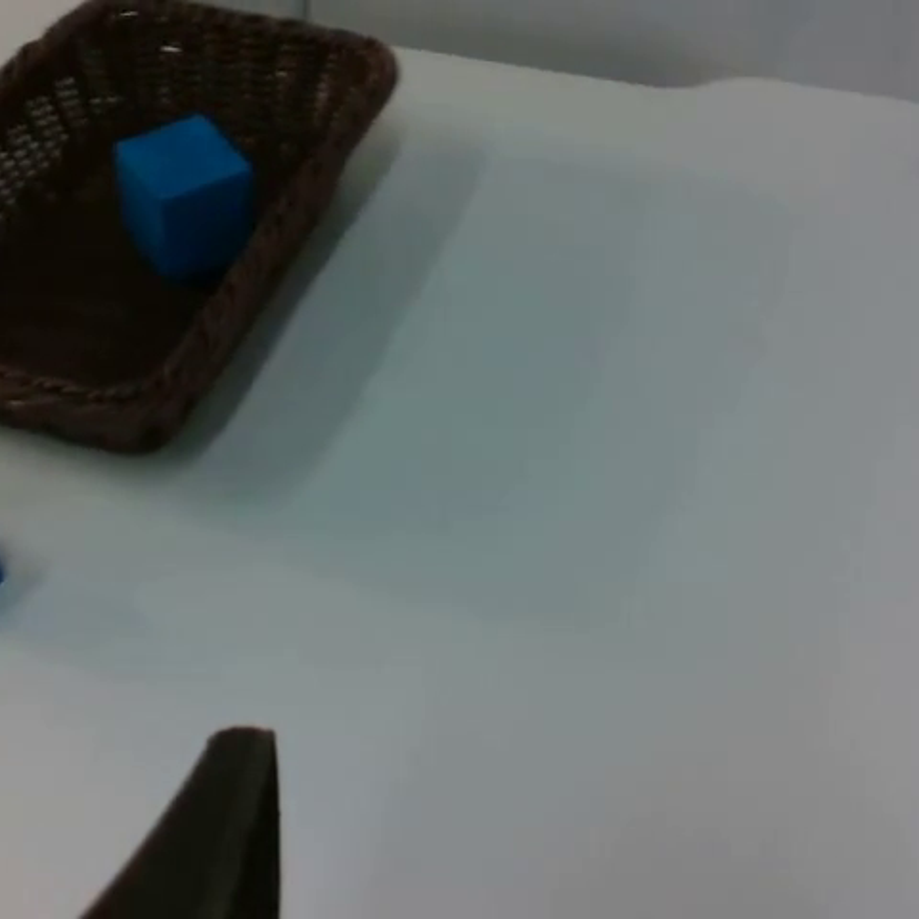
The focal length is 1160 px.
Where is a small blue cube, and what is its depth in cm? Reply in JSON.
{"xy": [182, 177], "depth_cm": 54.6}
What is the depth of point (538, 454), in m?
0.52
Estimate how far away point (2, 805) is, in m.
0.42
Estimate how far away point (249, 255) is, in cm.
51.3
